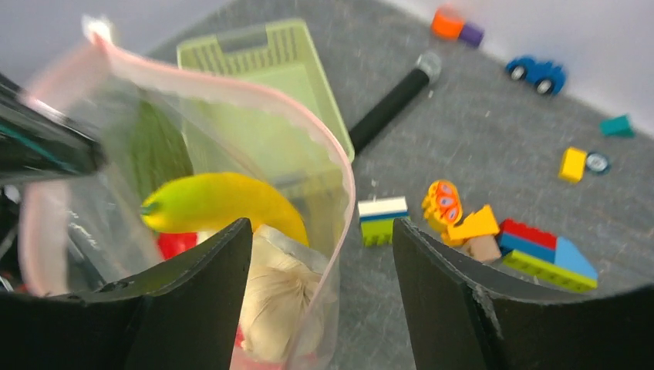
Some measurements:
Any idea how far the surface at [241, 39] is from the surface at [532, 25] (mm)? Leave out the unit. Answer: 489
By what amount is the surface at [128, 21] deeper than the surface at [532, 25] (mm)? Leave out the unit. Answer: 88
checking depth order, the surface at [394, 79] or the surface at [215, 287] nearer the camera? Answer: surface at [215, 287]
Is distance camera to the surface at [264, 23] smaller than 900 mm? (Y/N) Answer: Y
